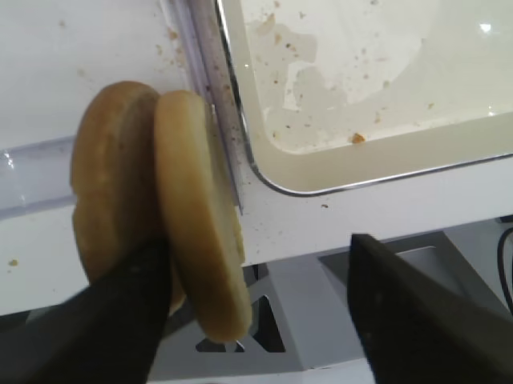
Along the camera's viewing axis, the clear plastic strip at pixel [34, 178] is 194mm out.
